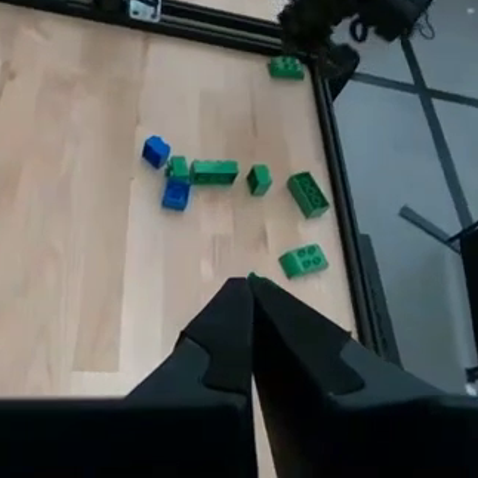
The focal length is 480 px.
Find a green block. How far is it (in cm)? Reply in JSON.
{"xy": [304, 187], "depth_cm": 69.1}
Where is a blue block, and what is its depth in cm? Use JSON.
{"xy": [156, 153], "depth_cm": 64.6}
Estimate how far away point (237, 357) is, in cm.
6.9
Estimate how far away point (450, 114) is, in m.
2.397
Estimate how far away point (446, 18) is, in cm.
291.2
